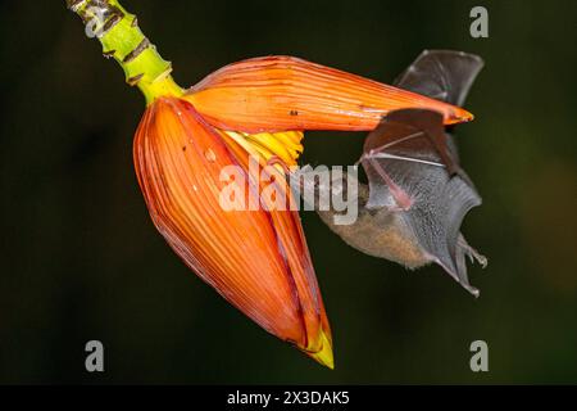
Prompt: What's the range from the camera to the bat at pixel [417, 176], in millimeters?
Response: 534

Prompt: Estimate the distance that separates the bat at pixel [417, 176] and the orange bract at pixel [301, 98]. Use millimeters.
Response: 62

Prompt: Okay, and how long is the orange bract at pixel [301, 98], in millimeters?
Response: 117

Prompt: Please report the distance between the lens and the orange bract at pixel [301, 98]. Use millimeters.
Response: 515

